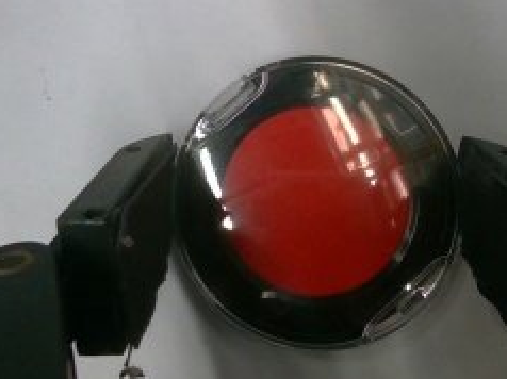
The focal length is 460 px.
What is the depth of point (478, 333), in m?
0.102
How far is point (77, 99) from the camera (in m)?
0.114
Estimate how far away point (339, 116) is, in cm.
8.8
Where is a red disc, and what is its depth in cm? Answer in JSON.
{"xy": [314, 186], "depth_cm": 8.6}
